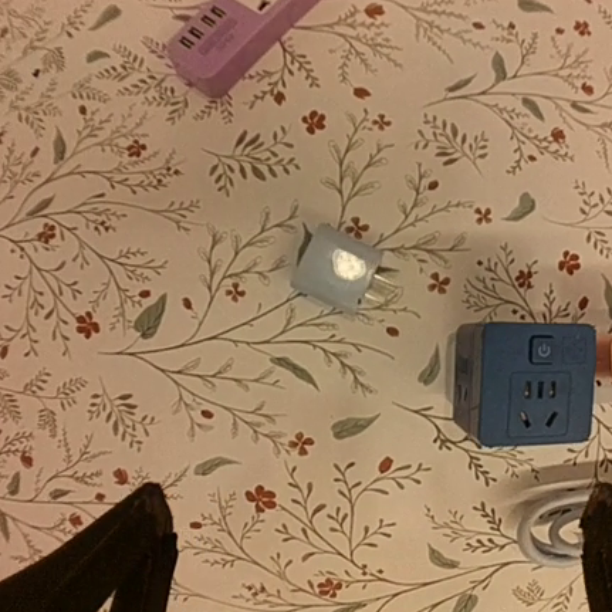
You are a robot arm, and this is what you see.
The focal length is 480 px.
Please tell me if, in the camera image, the end effector must shift up or down to be aimed at the purple power strip. Answer in a sentence.
The answer is up.
How much more forward travel do the fingers need to be level with the purple power strip (inches)? Tell me briefly.
About 11 inches along the axis.
Is the gripper currently to the right of the purple power strip, so that it must move left? (yes/no)
Yes.
